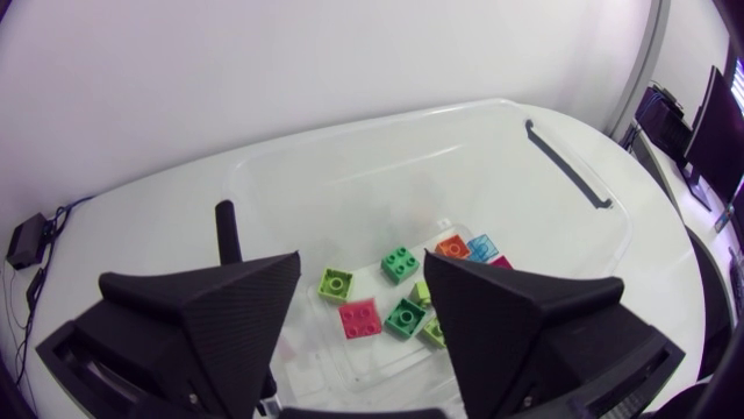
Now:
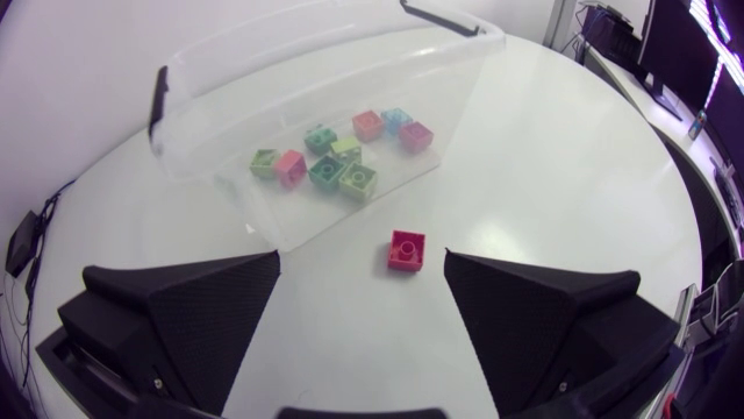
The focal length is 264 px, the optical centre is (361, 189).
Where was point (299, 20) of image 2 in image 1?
[416, 133]
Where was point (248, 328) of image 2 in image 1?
on the gripper
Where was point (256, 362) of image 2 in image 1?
out of view
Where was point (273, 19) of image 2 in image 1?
[386, 128]
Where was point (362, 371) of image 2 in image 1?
out of view
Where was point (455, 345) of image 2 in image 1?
out of view
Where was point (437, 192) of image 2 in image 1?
hidden
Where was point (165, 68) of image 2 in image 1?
[228, 205]
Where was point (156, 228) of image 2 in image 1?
hidden
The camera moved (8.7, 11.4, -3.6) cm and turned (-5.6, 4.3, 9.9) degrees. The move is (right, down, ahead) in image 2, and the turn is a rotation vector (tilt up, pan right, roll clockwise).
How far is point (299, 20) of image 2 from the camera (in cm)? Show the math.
Same point in image 1: (416, 133)
Lens distortion: too large to triangulate
Depth by eye ≈ 24.1 cm
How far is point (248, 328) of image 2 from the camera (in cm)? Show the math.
Same point in image 1: it moves with the camera, so can't triangulate
Depth by eye ≈ 7.5 cm
